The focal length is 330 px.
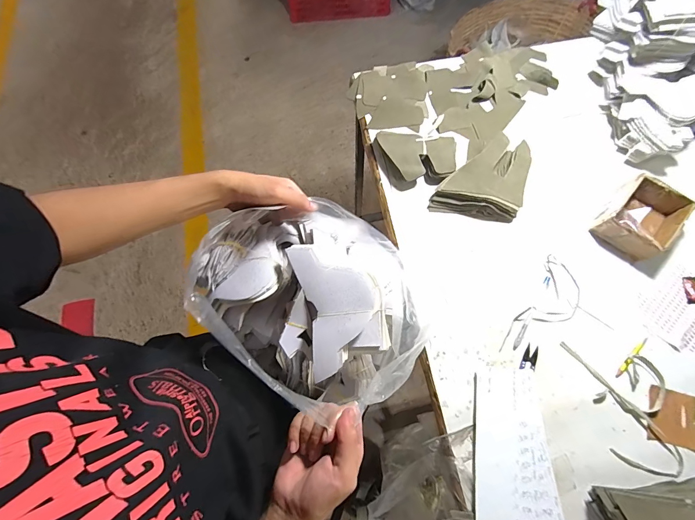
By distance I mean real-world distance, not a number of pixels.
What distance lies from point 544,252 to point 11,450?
2.355 ft

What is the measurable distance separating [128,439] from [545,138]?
83.5cm

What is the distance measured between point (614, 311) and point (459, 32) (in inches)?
50.42

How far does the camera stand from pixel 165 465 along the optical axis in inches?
9.72

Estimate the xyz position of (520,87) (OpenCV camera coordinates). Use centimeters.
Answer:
(38.7, -38.5, 74.1)

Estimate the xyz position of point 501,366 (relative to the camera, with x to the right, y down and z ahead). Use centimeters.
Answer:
(25.8, 17.8, 55.5)

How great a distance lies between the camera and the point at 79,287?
1.524m

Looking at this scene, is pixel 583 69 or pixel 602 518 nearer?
pixel 602 518

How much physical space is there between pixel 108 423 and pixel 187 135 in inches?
77.83

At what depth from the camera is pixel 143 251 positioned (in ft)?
5.084

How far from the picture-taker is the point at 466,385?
54.5 cm

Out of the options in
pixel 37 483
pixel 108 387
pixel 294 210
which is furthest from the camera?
pixel 294 210

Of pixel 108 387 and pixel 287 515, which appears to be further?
pixel 287 515

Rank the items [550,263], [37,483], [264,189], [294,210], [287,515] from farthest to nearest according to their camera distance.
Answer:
[550,263] > [294,210] > [264,189] > [287,515] > [37,483]

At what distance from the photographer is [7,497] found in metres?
0.172

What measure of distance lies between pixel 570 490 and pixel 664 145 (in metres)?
0.625

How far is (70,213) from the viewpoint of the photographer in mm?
357

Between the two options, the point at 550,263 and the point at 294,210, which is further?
the point at 550,263

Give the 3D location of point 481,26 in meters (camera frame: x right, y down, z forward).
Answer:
(0.550, -0.961, 1.363)

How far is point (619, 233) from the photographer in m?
0.590

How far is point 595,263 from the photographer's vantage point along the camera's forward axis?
2.008 feet

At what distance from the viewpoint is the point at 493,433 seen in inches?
20.22

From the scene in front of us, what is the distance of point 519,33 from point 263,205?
1579 millimetres
